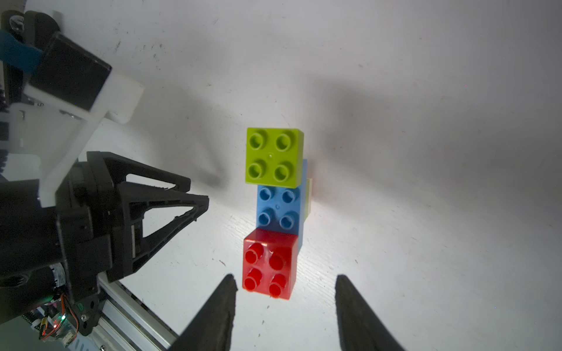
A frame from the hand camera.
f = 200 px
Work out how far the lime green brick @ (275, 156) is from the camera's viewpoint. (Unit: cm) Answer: ~11 centimetres
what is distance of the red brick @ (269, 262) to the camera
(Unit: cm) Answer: ~11 centimetres
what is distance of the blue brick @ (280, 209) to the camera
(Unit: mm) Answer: ~124 millimetres
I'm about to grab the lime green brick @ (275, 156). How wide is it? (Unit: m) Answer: ~0.03 metres
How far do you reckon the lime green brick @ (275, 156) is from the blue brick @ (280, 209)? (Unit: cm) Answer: ~3 centimetres
